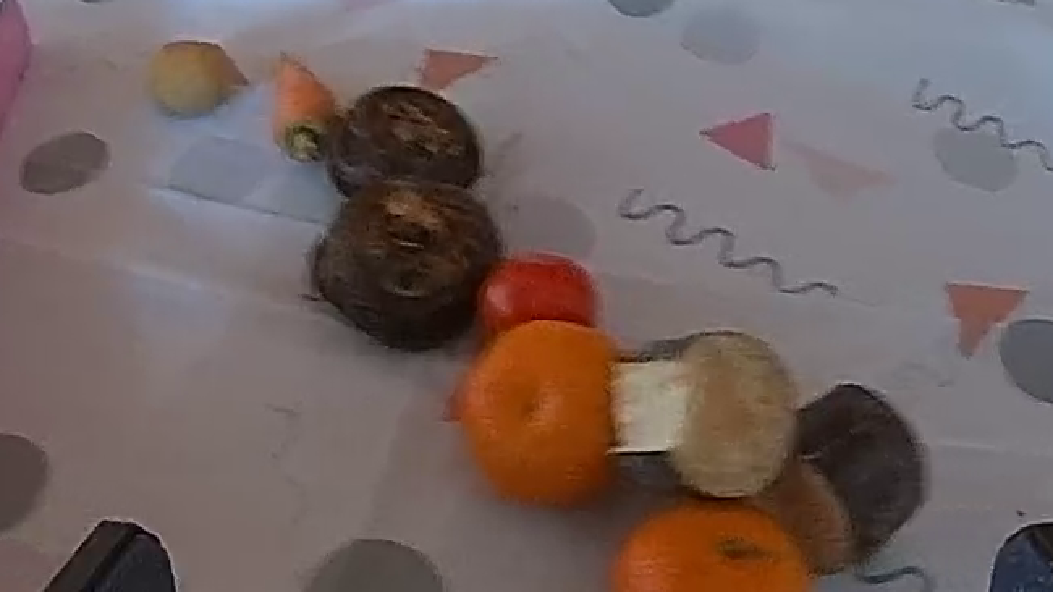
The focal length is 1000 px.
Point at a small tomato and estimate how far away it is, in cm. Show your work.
Pixel: (539, 298)
Endpoints: (481, 300), (593, 285)
Size in the image = sqrt((593 - 481)^2 + (300 - 285)^2) = 113 px
True size: about 2.8 cm
Depth = focal length * true size / size in the image = 1000 * 2.8 / 113 = 24.8 cm
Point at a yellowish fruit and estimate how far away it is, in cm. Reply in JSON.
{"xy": [191, 76], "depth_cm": 31.5}
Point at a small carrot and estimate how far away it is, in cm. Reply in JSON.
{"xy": [300, 104], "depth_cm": 30.3}
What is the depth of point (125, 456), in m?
0.225
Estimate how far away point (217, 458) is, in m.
0.227
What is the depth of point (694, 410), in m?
0.189
